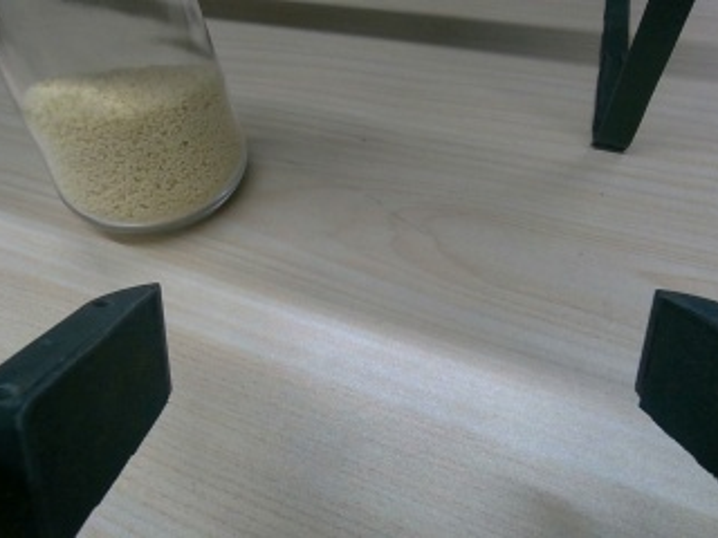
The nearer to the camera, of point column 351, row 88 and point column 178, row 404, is point column 178, row 404.
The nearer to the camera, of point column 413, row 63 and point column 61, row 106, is point column 61, row 106.
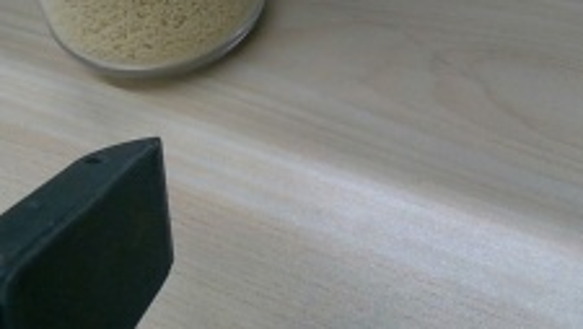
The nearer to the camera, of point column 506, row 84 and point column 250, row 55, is point column 506, row 84.
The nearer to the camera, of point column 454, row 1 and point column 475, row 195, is point column 475, row 195.
